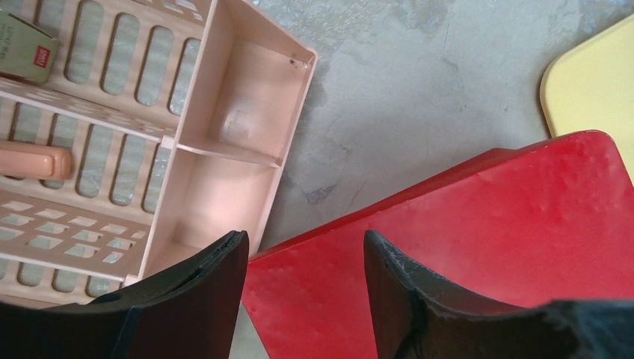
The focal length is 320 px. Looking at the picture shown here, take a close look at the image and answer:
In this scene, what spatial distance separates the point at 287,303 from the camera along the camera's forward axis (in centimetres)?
20.5

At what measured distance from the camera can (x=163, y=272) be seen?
91mm

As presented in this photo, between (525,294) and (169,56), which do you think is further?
(169,56)

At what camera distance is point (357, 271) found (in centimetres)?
19.5

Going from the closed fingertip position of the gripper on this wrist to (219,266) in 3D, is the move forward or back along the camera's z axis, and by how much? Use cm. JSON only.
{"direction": "back", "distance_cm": 4.6}

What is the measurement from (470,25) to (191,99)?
0.24m

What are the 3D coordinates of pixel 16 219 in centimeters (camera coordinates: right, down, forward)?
(-19.4, 2.3, 20.2)

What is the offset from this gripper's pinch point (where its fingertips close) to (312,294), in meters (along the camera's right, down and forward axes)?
(0.002, 0.045, 0.053)

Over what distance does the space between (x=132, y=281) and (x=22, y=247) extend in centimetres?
6.1

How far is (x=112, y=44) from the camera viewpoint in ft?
0.75

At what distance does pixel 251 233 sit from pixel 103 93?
0.15 m

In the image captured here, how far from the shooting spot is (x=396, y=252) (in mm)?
111

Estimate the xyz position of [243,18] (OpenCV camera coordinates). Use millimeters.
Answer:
(-47, -98, 190)

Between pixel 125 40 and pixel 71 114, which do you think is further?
pixel 125 40

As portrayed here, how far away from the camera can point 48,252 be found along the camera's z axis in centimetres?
17.7

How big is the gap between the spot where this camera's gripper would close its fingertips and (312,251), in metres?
0.05

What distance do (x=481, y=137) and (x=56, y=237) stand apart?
1.088ft

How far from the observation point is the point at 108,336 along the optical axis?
4.9 cm

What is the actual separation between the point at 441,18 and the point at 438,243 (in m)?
0.19

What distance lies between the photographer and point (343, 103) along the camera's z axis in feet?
0.87

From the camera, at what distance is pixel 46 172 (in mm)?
218

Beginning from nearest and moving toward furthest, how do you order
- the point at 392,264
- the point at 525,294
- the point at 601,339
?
1. the point at 601,339
2. the point at 392,264
3. the point at 525,294

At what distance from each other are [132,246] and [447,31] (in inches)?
11.56

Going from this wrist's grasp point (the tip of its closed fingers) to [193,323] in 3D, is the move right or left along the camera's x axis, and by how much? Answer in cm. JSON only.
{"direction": "left", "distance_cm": 2.5}

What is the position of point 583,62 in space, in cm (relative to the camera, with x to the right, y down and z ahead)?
(24.4, -11.2, 29.6)

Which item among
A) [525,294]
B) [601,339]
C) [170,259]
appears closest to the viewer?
[601,339]
